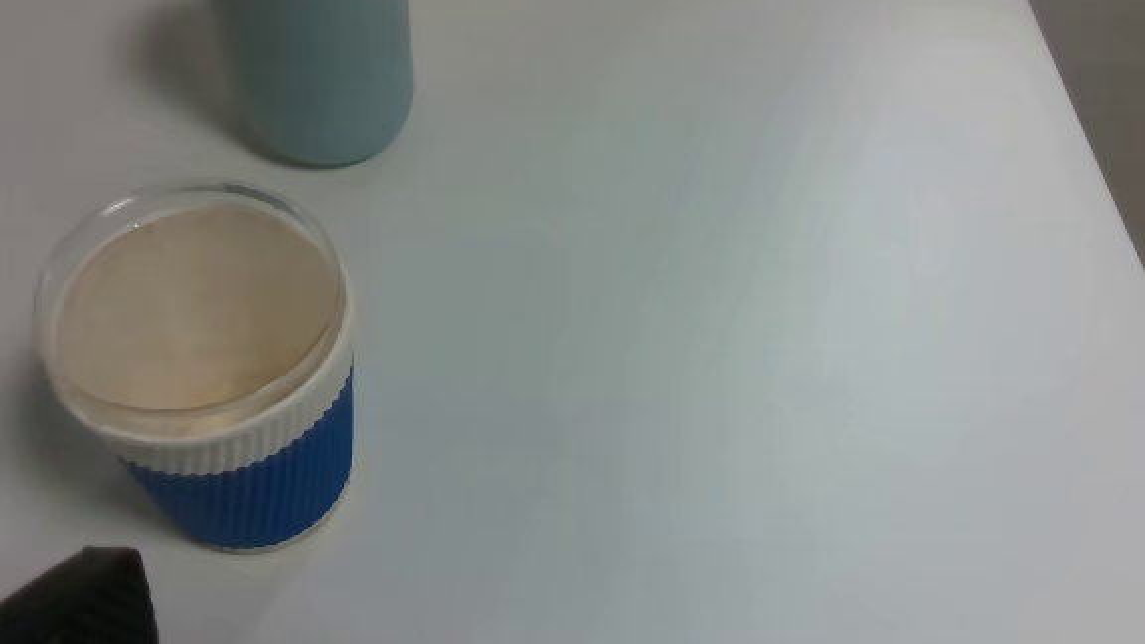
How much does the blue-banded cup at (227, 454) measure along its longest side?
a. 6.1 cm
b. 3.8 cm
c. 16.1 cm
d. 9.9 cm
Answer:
d. 9.9 cm
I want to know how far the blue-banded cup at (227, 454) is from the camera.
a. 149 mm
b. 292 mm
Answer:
b. 292 mm
